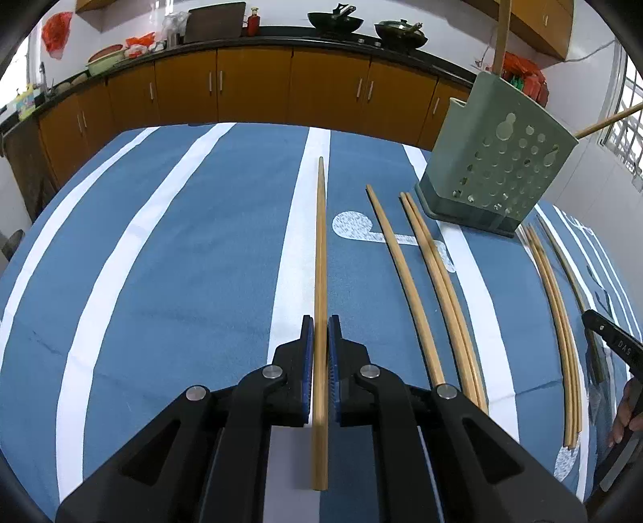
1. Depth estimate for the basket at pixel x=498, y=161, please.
15.6 cm
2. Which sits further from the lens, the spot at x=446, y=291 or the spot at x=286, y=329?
the spot at x=446, y=291
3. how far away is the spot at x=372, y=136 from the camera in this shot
123.9 cm
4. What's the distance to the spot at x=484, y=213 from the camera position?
20.2 cm
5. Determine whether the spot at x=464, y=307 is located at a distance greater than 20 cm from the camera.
no
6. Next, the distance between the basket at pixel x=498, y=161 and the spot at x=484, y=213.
6.0 cm
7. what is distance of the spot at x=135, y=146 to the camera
23.7 cm
